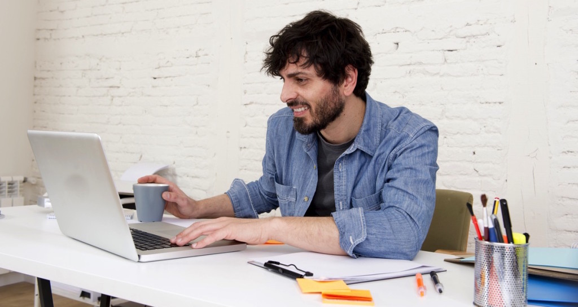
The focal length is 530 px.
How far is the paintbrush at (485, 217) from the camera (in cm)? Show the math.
Edge pixels: (483, 193), (485, 240)
Actual size across the view ≈ 7.3 cm
Apparent size = √((485 − 483)² + (240 − 193)²) = 47 px
Distance from the camera = focal length × actual size ÷ apparent size = 530 × 7.3 ÷ 47 = 82.3 cm
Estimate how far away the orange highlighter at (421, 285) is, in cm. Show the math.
Edge pixels: (419, 273), (422, 296)
Actual size across the view ≈ 4.0 cm
Apparent size = √((422 − 419)² + (296 − 273)²) = 23 px
Distance from the camera = focal length × actual size ÷ apparent size = 530 × 4.0 ÷ 23 = 92.2 cm
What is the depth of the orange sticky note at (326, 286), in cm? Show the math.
Edge pixels: (298, 285), (349, 288)
Actual size across the view ≈ 8.5 cm
Apparent size = √((349 − 298)² + (288 − 285)²) = 51 px
Distance from the camera = focal length × actual size ÷ apparent size = 530 × 8.5 ÷ 51 = 88.3 cm
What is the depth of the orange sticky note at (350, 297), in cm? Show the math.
Edge pixels: (321, 297), (372, 297)
Actual size across the view ≈ 7.9 cm
Apparent size = 372 − 321 = 51 px
Distance from the camera = focal length × actual size ÷ apparent size = 530 × 7.9 ÷ 51 = 82.1 cm
